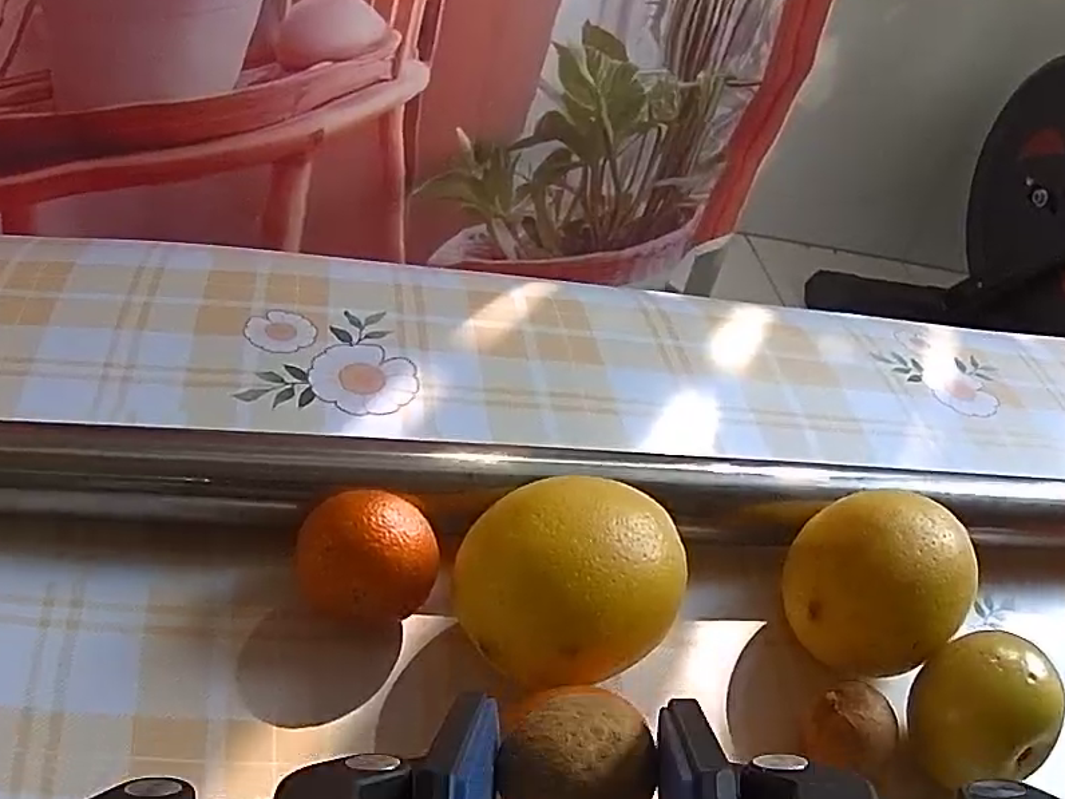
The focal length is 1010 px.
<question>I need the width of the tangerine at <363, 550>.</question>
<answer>Just about 3.7cm.</answer>
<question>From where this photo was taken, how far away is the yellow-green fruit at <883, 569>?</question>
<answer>About 26.7cm from the camera.</answer>
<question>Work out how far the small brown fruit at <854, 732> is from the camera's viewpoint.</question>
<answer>The depth is 25.4cm.</answer>
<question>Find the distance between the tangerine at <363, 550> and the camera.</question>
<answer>About 24.7cm from the camera.</answer>
